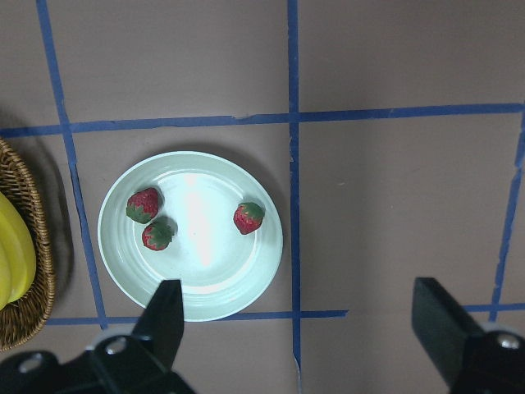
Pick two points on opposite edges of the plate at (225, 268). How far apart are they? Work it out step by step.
Real span ≈ 19.6 cm
Edges: (102, 207), (279, 262)
Span in pixels = sqrt((279 - 102)^2 + (262 - 207)^2) = 185 px
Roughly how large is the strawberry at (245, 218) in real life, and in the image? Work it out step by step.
Real span ≈ 3.2 cm
Edges: (235, 225), (261, 208)
Span in pixels = sqrt((261 - 235)^2 + (225 - 208)^2) = 31 px
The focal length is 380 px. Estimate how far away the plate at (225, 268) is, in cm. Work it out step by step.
Depth = focal length * real span / span in pixels = 380 * 19.6 / 185 = 40.3 cm
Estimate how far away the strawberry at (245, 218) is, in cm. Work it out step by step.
Depth = focal length * real span / span in pixels = 380 * 3.2 / 31 = 39.2 cm
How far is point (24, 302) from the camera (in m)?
0.443
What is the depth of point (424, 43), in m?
0.372
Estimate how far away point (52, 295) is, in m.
0.418
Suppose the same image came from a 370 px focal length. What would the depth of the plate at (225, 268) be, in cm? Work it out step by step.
Depth = focal length * real span / span in pixels = 370 * 19.6 / 185 = 39.2 cm
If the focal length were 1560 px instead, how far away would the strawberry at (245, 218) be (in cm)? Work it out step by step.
Depth = focal length * real span / span in pixels = 1560 * 3.2 / 31 = 161.0 cm
